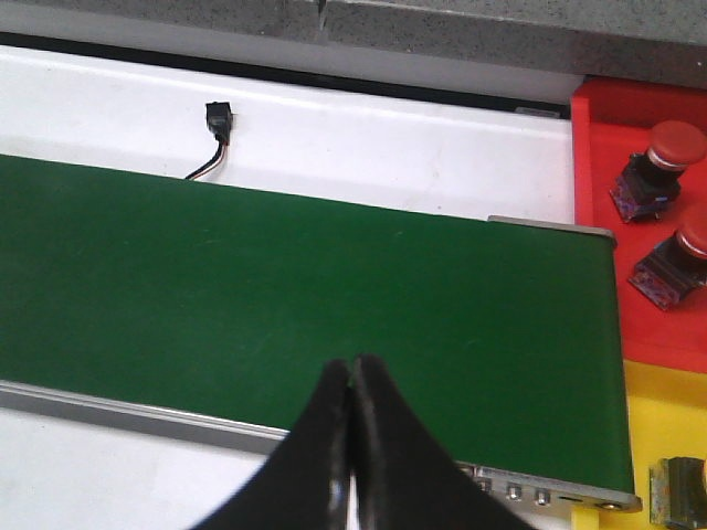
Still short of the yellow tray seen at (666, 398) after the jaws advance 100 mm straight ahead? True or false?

True.

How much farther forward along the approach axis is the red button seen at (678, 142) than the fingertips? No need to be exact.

27 cm.

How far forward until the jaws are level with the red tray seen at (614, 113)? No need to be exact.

38 cm.

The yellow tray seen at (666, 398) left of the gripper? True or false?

False.

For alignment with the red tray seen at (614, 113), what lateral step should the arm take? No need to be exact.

22 cm to the right.

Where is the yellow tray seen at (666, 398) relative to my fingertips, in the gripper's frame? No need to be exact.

19 cm to the right, 13 cm down and 19 cm forward.

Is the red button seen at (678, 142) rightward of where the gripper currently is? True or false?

True.

